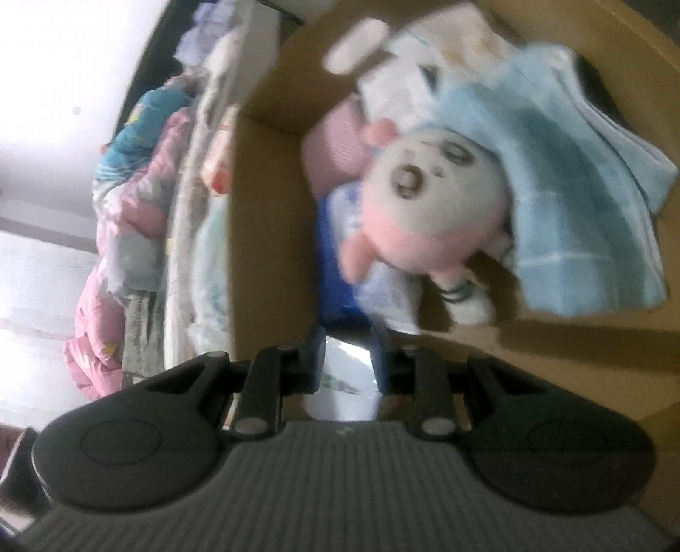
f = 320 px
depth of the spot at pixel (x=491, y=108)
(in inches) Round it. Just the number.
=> 6
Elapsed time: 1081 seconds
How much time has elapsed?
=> The elapsed time is 1081 seconds.
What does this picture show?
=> A black gripper is held over an open cardboard box containing a pink and white plush toy, a light blue cloth and several small packs.
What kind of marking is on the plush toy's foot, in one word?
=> Stripes
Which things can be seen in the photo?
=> A cardboard box, a plush toy, a light blue cloth, small packs, a pile of bedding or clothes, and a black gripper.
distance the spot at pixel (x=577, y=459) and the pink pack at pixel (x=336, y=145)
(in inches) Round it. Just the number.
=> 12
